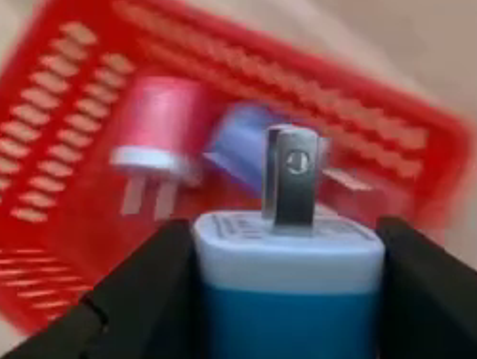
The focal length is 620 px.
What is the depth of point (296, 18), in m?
0.249
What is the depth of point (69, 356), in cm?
6.1
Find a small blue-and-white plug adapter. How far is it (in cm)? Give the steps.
Pixel: (289, 346)
Endpoints: (203, 298), (378, 298)
Apparent size = 378 - 203 = 175 px
Physical size ≈ 2.4 cm
Distance from the camera = focal length * physical size / apparent size = 620 * 2.4 / 175 = 8.5 cm
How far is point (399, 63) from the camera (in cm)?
23.2
